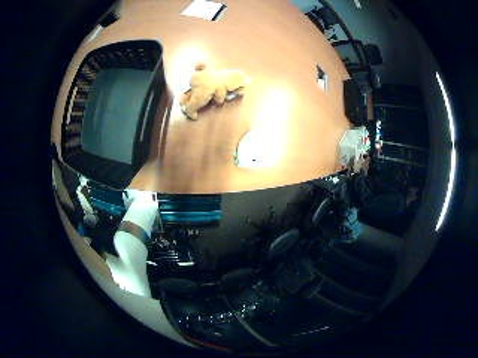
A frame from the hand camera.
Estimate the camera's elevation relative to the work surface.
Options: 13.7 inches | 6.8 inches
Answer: 13.7 inches
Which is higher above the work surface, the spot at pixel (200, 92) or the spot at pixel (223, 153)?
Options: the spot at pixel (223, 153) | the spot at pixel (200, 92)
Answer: the spot at pixel (200, 92)
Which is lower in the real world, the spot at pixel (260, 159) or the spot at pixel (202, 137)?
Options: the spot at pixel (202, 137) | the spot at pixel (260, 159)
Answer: the spot at pixel (202, 137)
